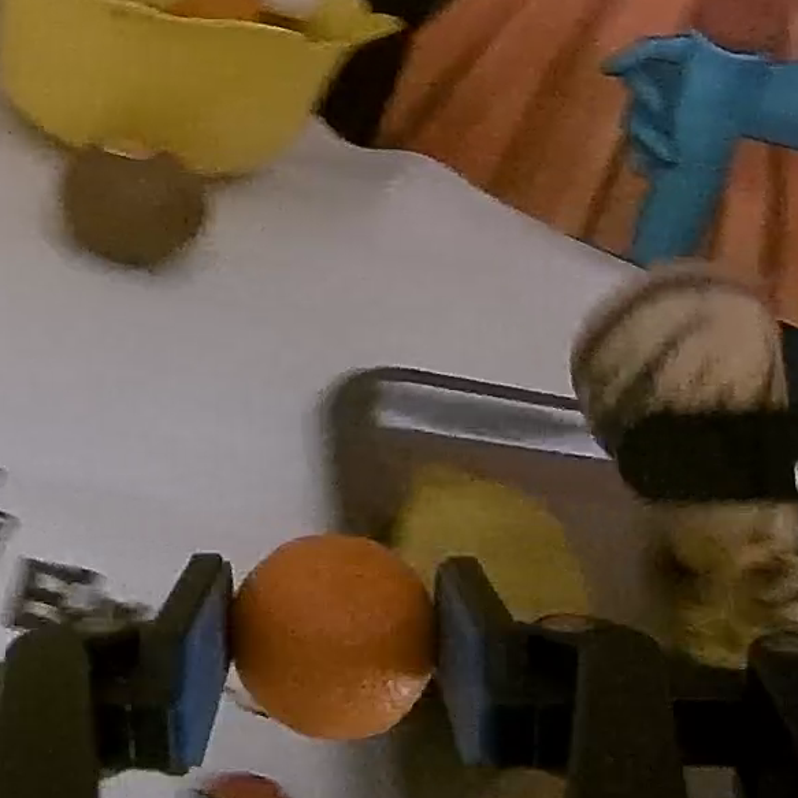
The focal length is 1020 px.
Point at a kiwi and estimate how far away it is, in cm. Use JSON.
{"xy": [133, 208], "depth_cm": 39.7}
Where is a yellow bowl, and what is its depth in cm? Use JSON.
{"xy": [171, 73], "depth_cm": 42.9}
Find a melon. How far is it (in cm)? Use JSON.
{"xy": [680, 349], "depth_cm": 19.1}
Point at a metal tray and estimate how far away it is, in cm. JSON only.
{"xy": [457, 404], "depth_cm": 38.8}
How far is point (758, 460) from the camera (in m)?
0.165
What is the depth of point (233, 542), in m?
0.302
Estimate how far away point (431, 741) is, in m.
0.258
